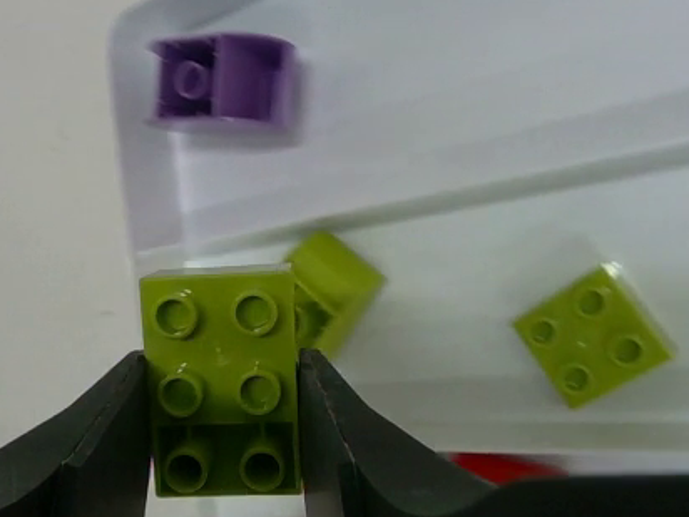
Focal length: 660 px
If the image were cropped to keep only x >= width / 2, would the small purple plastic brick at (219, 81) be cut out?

Yes

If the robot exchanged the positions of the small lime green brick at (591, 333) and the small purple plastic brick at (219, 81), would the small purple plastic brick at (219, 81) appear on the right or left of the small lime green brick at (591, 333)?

Right

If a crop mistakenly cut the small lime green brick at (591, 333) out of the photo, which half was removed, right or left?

Right

